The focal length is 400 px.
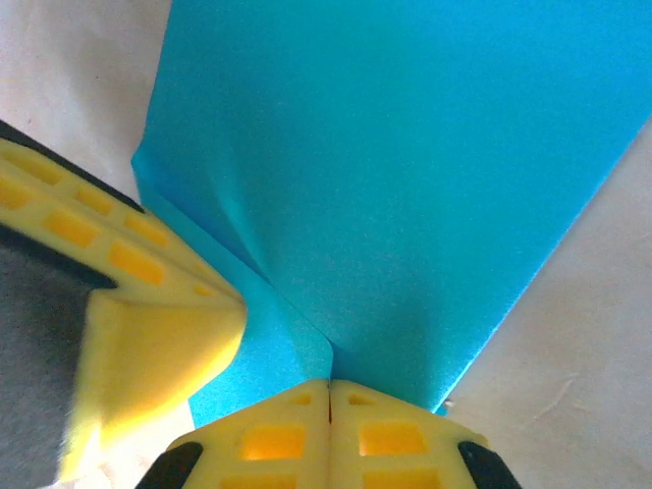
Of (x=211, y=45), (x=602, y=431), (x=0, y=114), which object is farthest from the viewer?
(x=0, y=114)

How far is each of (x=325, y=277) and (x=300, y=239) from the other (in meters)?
0.010

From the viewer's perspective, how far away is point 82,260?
0.062 m

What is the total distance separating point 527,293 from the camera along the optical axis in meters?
0.070

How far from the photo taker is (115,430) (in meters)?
0.067

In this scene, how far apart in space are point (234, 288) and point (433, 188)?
0.053 metres

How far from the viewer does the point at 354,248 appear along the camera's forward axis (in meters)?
0.083

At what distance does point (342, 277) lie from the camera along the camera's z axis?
8.5 cm

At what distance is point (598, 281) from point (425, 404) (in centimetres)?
4.0

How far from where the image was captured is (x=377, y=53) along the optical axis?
73 millimetres

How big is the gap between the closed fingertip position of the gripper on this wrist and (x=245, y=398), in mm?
26

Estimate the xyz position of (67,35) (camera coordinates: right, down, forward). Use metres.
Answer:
(-0.075, -0.062, 0.115)

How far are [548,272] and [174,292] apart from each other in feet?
0.217

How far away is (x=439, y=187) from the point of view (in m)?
0.073

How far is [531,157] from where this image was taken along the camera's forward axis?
65mm

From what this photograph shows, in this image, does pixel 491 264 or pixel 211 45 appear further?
pixel 211 45

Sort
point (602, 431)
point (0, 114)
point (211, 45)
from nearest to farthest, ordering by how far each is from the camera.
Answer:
point (602, 431)
point (211, 45)
point (0, 114)

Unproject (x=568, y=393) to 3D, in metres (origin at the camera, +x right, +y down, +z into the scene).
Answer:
(0.043, 0.025, 0.070)

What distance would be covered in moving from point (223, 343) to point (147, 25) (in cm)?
8.1

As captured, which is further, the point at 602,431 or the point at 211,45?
the point at 211,45

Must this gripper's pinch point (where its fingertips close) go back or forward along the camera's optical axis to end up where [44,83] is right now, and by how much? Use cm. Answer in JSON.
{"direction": "forward", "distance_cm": 3.1}

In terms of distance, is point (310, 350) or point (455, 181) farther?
point (310, 350)

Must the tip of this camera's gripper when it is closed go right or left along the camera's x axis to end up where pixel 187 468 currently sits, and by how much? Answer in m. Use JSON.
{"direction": "left", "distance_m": 0.021}

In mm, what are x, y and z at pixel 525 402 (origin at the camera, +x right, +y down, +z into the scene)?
(37, 29, 74)

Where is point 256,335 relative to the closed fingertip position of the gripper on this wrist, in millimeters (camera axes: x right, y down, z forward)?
(-18, -14, 7)

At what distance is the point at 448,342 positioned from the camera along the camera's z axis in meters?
0.077

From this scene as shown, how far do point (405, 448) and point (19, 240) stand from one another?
0.069 meters
